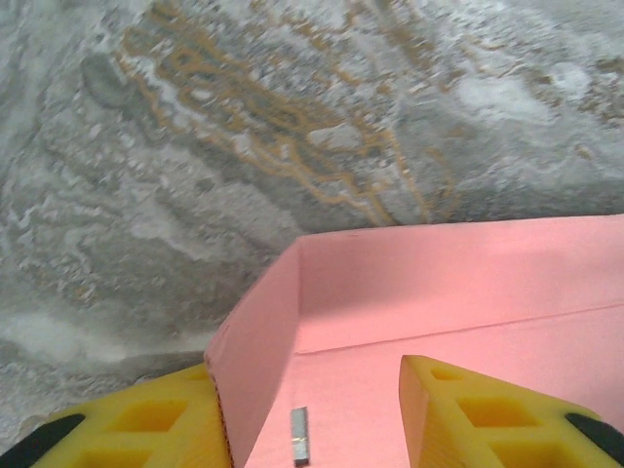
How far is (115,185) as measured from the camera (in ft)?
0.344

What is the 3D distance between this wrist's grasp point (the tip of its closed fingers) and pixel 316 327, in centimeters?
2.9

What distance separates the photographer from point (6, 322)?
10.0 cm

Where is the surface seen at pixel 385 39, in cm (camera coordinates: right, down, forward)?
(2.2, -6.2, 12.2)

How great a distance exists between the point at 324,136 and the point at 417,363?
0.071 metres

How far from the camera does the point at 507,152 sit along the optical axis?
0.135m

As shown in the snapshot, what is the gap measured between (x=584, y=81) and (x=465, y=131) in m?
0.055

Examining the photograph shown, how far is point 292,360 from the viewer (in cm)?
12.0

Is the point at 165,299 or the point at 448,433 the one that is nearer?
the point at 448,433

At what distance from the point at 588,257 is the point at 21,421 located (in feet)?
0.635

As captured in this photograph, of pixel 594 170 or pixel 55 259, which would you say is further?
pixel 594 170

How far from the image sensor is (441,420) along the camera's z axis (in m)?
0.063

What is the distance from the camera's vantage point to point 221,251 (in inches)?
4.45

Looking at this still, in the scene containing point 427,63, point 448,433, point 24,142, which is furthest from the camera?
point 427,63

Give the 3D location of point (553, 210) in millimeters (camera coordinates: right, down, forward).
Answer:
(88, -9, 141)

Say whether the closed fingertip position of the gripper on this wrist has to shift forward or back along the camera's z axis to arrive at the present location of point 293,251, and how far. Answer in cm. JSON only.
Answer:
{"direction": "forward", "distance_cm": 2.5}

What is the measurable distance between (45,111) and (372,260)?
10.2 centimetres

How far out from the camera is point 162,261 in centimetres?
10.9

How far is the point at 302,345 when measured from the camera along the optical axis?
0.397 feet

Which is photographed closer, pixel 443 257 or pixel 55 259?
pixel 55 259

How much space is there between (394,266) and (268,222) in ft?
0.144

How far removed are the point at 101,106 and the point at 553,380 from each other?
0.181 m

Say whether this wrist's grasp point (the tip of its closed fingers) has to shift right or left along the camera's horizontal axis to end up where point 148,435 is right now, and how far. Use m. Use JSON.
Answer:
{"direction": "left", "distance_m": 0.027}

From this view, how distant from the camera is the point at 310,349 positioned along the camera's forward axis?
12.2cm

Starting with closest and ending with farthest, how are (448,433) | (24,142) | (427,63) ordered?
(448,433)
(24,142)
(427,63)

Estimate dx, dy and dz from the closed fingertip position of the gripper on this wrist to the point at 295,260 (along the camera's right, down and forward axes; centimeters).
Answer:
(-0.8, -2.7, 2.5)

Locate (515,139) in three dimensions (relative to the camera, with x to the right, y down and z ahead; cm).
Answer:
(7.1, -3.4, 13.5)
